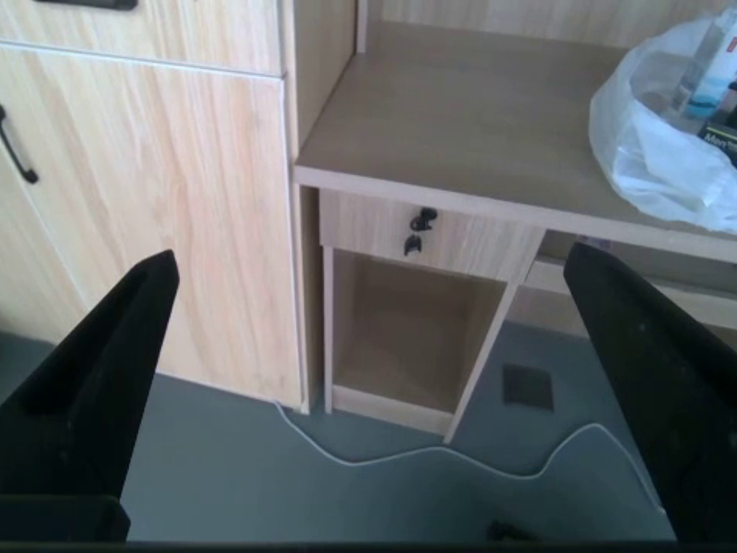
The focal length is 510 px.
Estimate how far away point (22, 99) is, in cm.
67.8
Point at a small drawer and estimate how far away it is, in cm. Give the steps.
Location: (481, 246)
Edge pixels: (321, 218), (533, 255)
Span in the image = sqrt((533 - 321)**2 + (255 - 218)**2) = 215 px
Real span ~ 28.9 cm
Distance from the camera = focal length * real span / span in the image = 510 * 28.9 / 215 = 68.6 cm
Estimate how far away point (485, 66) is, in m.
0.81
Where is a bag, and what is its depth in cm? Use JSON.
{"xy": [671, 174], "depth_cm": 54.2}
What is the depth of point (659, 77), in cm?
65.2
